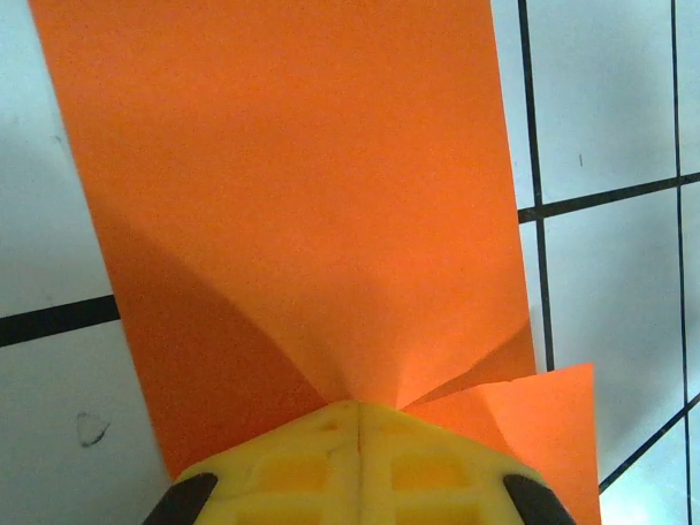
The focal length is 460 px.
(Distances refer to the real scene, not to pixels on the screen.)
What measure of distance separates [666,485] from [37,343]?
9.26 inches

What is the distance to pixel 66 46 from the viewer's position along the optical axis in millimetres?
64

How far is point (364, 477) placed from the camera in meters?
0.06

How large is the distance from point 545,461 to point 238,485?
95 mm

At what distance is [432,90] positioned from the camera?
105 mm

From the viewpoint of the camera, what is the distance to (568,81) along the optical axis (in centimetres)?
13.7

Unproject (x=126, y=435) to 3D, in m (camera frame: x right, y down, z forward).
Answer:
(-0.035, 0.027, 0.071)

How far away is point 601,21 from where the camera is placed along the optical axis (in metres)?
0.15

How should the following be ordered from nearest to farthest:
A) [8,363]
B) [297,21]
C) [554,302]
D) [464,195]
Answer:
[8,363] → [297,21] → [464,195] → [554,302]

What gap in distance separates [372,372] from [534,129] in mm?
83

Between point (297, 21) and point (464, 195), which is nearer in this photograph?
point (297, 21)

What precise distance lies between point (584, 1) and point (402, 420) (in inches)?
5.50

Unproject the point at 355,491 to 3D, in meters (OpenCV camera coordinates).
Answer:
(0.001, 0.031, 0.061)

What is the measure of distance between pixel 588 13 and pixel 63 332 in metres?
0.17

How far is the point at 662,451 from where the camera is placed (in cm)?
18.9

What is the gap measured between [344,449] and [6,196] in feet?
0.20

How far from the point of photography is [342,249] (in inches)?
3.63

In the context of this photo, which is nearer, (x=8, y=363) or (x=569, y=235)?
(x=8, y=363)

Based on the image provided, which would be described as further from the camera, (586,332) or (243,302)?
(586,332)

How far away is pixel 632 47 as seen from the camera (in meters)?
0.16

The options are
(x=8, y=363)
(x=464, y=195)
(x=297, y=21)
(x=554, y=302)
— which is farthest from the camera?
(x=554, y=302)

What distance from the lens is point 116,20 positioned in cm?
6.7

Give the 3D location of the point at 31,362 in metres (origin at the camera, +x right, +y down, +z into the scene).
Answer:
(-0.045, 0.014, 0.063)
